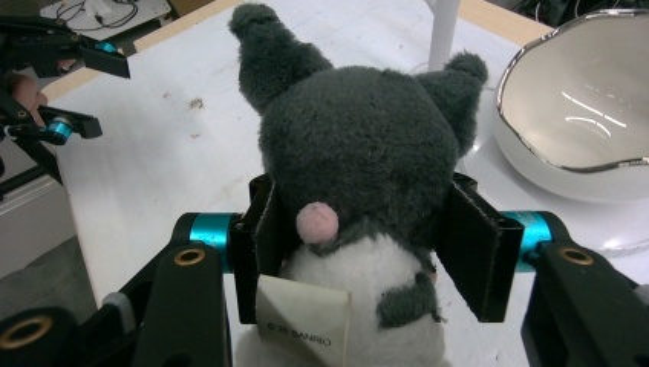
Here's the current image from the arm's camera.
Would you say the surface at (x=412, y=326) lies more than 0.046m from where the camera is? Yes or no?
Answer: yes
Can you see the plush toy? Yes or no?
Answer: yes
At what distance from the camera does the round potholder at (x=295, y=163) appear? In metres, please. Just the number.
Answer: not visible
